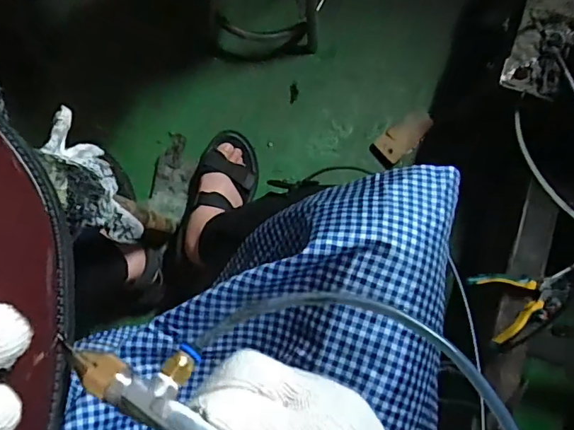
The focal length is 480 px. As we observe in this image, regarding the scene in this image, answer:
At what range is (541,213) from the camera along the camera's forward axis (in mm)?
750

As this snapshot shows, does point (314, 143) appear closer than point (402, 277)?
No

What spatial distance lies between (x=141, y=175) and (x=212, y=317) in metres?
0.53

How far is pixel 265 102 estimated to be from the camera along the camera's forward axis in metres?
0.94

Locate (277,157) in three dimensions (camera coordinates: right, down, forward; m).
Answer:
(-0.018, -0.111, 0.929)

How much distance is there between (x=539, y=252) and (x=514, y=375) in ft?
0.64

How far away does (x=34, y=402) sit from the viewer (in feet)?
0.67

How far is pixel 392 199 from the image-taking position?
0.45m

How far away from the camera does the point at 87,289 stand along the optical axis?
65.7cm

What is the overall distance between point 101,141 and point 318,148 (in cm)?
41.3

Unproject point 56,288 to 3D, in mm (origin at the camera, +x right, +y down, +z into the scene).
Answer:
(-105, 34, 221)

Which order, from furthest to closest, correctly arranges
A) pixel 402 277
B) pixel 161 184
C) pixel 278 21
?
pixel 278 21 > pixel 161 184 > pixel 402 277

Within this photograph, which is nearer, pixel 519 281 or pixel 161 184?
pixel 519 281

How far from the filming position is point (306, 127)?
0.95 meters

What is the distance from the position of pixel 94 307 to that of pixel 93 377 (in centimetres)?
51.1

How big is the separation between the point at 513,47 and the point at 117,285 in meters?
0.67

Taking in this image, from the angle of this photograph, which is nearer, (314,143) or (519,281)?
(519,281)

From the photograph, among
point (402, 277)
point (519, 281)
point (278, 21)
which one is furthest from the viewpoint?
point (278, 21)

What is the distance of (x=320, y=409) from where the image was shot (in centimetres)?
19.8

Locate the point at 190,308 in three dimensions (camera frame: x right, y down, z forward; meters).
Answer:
(-0.089, 0.086, 0.444)

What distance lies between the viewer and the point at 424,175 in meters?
0.48

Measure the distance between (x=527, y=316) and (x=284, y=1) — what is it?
75.7cm

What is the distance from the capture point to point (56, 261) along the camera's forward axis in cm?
22.4
